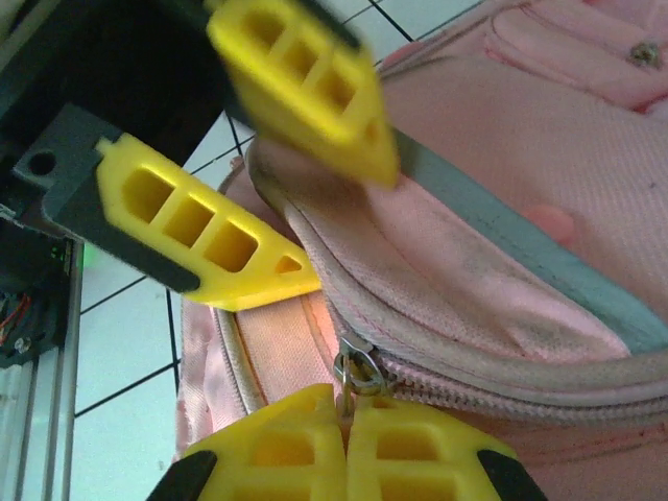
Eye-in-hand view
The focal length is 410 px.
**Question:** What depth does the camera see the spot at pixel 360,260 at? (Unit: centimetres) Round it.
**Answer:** 10

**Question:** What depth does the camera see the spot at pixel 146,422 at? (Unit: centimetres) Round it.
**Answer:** 30

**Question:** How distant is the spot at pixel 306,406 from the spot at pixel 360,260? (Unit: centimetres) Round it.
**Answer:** 4

